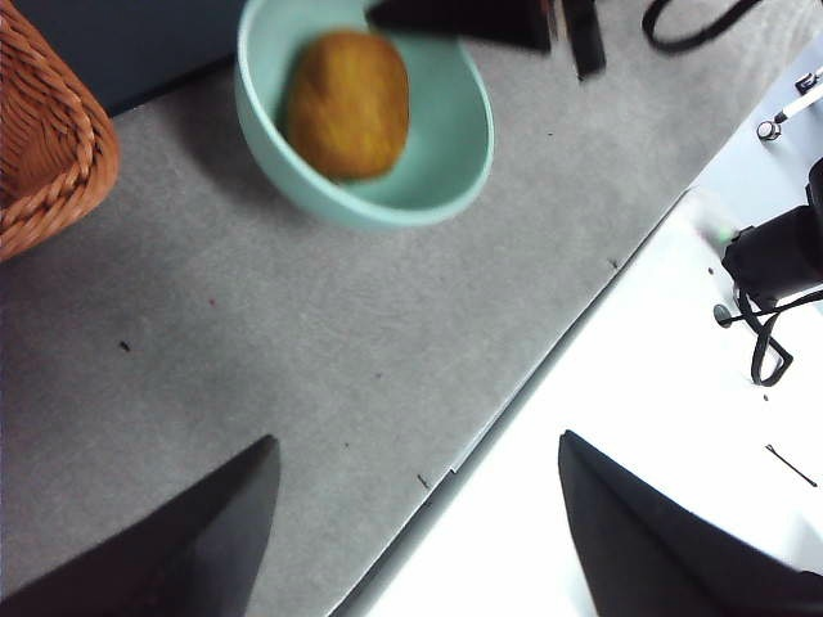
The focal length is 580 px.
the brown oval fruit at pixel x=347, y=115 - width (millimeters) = 59
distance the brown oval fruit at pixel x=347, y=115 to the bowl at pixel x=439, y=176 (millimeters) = 60
